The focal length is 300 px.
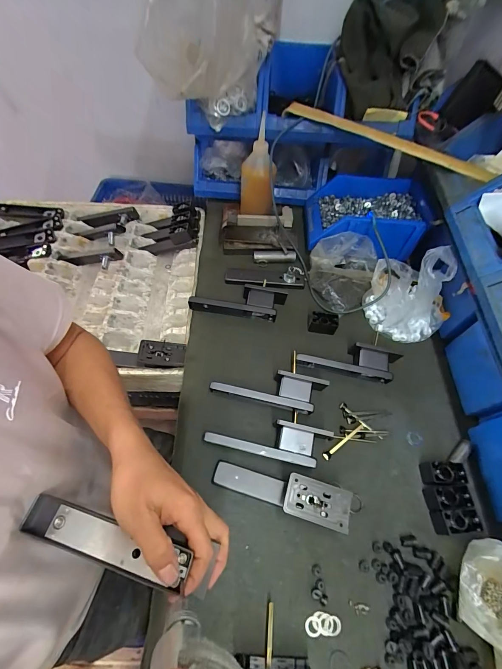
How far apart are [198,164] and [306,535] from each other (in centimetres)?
74.9

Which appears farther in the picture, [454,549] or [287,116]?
[287,116]

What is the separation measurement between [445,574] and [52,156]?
63.69 inches

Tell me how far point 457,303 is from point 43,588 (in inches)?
27.70

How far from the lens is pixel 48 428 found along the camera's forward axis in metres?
0.314

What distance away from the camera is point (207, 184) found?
0.730 m

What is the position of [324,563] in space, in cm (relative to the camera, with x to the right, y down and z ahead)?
(9.7, 30.1, 39.3)

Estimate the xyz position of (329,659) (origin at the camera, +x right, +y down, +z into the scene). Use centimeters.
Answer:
(9.1, 37.7, 34.7)

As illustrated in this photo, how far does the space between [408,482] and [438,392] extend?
17.2cm

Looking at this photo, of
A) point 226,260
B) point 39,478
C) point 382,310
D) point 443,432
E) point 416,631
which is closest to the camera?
point 39,478

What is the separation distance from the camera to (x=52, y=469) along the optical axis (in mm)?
316

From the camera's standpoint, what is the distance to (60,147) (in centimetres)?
112.3

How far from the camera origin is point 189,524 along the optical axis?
28.1cm

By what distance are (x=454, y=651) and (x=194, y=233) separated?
82.9cm

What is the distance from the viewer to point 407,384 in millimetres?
539

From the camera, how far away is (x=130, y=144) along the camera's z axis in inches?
46.84

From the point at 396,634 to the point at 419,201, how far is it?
76.8 centimetres

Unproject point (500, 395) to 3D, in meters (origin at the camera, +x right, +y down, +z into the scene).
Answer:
(0.373, 0.091, 0.448)

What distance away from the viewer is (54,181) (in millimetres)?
1183

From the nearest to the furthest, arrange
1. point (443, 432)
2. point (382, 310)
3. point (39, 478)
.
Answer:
point (39, 478), point (443, 432), point (382, 310)

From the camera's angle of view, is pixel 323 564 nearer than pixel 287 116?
Yes

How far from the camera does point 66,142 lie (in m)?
1.123

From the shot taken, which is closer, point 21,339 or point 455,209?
point 21,339
